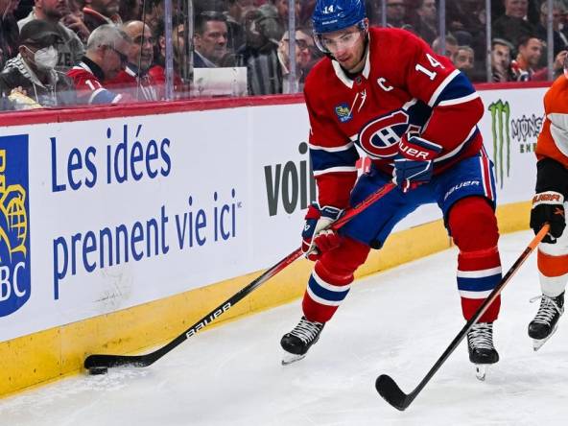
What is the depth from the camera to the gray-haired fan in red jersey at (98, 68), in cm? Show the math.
Edge pixels: (102, 24), (102, 104)
True span parallel to the image plane ~ 31.2 cm
Apparent span = 104 - 24 = 80 px
Focal length ~ 2250 px
Distance from the camera = focal length * true span / apparent span = 2250 * 31.2 / 80 = 877.5 cm
